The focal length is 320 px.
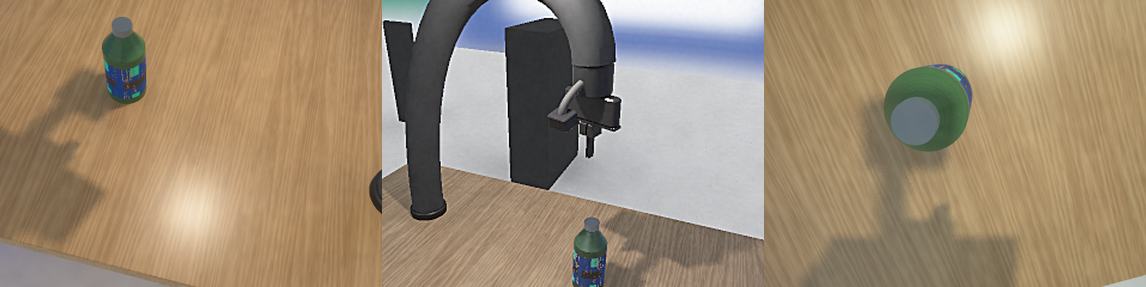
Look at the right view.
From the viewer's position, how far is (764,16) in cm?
35.0

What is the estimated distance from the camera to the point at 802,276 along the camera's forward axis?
43.3 centimetres

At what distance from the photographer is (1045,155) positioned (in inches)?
14.36

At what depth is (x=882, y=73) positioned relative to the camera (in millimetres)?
355

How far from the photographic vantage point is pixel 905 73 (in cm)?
24.4

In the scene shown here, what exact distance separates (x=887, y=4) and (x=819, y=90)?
0.120 meters

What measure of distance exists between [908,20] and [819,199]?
0.238m

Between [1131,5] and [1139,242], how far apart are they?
28.0cm

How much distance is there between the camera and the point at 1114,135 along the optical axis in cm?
35.2

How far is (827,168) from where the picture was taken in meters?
0.390

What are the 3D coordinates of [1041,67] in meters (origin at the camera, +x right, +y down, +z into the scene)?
(0.094, -0.082, 0.340)

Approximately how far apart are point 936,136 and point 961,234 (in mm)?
205

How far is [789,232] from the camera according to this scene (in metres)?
0.417

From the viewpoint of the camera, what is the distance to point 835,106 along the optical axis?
0.369 m

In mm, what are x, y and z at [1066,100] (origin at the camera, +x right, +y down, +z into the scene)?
(125, -48, 347)

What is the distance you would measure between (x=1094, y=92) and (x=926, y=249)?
27.7 cm

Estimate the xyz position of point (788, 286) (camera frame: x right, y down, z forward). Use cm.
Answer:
(-22.0, 18.9, 43.9)

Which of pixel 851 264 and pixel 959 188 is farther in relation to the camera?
pixel 851 264

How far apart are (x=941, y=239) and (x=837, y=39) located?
261 mm
